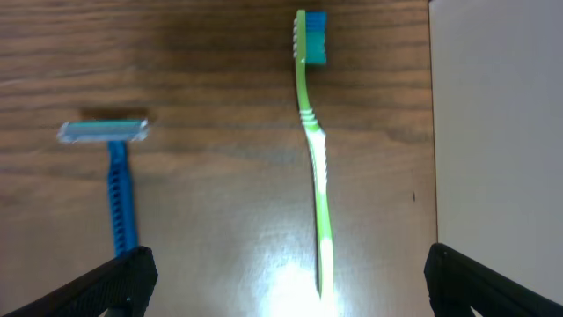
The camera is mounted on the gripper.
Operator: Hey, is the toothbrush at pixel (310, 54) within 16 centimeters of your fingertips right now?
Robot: Yes
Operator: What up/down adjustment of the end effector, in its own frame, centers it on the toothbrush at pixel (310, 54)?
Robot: Up by 5.4 centimeters
